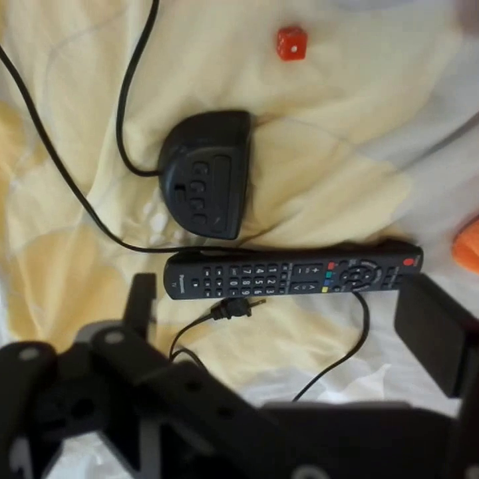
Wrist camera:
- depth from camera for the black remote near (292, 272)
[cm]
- 40.5 centimetres, roughly.
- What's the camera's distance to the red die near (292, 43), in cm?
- It's about 30.7 centimetres away.
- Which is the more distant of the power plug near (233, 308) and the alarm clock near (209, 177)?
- I think the power plug.
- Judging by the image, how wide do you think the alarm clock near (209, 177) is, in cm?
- Around 6.8 centimetres across.
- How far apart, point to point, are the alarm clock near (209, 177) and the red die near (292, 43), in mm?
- Somewhere around 102 millimetres.
